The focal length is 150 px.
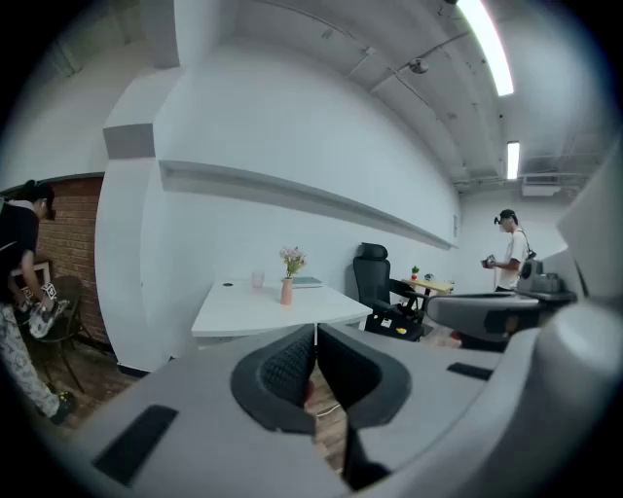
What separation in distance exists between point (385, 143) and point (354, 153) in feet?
2.198

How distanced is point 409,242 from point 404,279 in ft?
1.882

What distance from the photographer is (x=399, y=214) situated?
1581 millimetres

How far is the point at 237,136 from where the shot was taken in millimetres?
740

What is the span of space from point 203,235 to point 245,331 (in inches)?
28.57

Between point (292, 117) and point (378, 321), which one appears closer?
point (292, 117)

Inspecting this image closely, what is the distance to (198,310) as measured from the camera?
82.8 centimetres

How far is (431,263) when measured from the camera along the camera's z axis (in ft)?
8.508

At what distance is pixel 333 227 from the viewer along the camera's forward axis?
132.1 cm

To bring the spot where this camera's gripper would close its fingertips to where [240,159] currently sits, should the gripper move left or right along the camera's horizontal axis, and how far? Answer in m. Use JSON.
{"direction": "left", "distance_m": 0.456}

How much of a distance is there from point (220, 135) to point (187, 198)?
1.510 ft

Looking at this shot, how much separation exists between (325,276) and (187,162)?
1340 mm

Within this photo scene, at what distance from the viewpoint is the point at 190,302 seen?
80.3 centimetres

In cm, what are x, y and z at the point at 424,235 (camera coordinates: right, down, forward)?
(205.4, -24.0, 232.0)

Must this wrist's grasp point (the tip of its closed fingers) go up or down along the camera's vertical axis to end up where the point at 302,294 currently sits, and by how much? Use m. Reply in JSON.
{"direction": "down", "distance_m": 0.234}

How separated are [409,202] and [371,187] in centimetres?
80.2

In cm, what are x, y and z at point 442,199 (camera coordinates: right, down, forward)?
(281.6, -107.3, 250.6)

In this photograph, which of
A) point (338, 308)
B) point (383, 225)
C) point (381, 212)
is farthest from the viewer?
point (383, 225)

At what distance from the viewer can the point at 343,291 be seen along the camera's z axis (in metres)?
1.429

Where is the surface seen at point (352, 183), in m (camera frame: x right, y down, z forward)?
(0.346, -0.576, 1.200)

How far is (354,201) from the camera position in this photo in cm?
125.4

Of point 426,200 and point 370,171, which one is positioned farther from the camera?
point 426,200

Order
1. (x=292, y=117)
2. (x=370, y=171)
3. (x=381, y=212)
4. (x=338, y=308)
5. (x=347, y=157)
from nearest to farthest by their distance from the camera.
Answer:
1. (x=338, y=308)
2. (x=292, y=117)
3. (x=347, y=157)
4. (x=370, y=171)
5. (x=381, y=212)

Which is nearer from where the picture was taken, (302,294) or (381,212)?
(302,294)

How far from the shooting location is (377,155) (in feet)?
4.470

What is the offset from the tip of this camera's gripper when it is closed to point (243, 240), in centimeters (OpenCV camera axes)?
(-49.4, -11.0, 85.9)

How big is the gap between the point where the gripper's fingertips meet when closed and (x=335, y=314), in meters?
0.628
